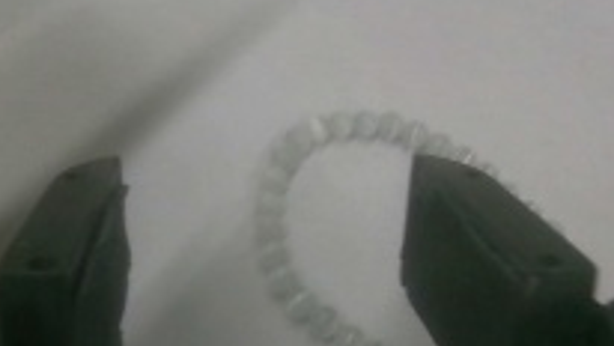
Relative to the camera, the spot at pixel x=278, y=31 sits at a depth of 0.166 meters.
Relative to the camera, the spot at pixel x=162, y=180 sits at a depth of 0.138 meters.
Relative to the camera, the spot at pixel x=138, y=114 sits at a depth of 0.146 meters.
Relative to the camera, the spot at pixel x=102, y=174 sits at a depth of 0.089 meters.
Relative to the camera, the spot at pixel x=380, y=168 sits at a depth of 0.149 meters.
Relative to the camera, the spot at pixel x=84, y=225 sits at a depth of 0.076 meters.
